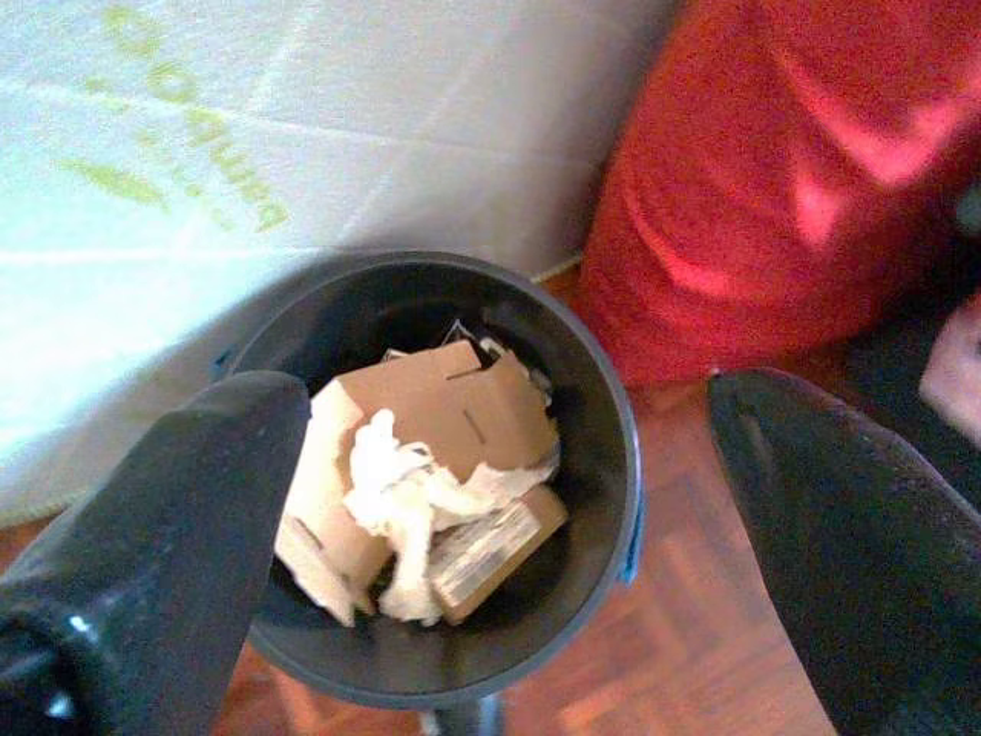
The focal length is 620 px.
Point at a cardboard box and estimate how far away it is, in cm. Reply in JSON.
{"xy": [471, 560], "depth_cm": 51.2}
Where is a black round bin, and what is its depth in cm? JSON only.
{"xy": [376, 302], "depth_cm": 48.6}
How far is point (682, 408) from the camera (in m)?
0.720
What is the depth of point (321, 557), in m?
0.487
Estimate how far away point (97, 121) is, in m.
0.247
